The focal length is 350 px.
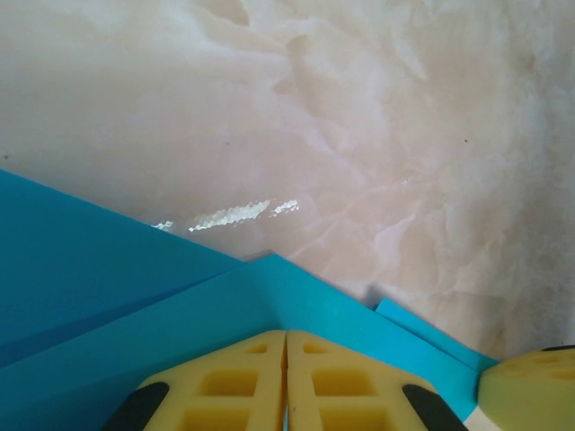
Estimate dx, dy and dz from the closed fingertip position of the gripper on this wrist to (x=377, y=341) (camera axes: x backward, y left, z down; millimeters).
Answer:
(-19, -30, 5)

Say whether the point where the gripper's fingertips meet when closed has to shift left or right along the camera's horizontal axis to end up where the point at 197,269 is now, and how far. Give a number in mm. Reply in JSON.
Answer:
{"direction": "left", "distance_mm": 20}

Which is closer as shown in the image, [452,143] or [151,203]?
[151,203]

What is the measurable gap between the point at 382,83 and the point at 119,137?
83mm

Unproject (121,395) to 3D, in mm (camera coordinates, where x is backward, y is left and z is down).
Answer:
(-73, 33, 37)

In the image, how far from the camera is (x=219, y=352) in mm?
77

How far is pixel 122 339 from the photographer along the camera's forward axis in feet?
0.237

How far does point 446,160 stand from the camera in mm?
132

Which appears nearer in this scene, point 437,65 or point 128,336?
point 128,336

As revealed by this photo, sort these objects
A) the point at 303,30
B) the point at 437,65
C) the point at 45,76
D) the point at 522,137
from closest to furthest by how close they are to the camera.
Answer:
the point at 45,76 < the point at 303,30 < the point at 437,65 < the point at 522,137

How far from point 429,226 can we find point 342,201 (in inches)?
1.65

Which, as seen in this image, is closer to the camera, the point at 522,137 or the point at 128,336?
the point at 128,336

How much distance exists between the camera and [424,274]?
12.6cm

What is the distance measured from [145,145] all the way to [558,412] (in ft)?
0.454

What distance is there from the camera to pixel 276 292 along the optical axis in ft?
0.302

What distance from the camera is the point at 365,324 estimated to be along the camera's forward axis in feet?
0.359

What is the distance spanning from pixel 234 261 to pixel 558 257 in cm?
18.3

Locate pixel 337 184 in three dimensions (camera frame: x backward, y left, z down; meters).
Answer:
(-0.105, -0.016, -0.010)

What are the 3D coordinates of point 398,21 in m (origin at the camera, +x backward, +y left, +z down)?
(-0.118, -0.039, -0.066)

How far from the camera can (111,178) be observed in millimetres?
73

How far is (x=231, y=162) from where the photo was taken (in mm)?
87

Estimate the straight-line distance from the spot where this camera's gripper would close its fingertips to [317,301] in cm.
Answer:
1.5

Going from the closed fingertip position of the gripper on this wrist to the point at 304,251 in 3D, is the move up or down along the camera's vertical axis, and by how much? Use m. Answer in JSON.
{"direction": "up", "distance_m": 0.025}

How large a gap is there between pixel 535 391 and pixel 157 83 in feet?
0.473

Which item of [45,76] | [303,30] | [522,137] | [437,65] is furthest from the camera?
[522,137]

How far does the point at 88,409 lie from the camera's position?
0.229 ft

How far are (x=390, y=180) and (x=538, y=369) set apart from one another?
8.6 cm
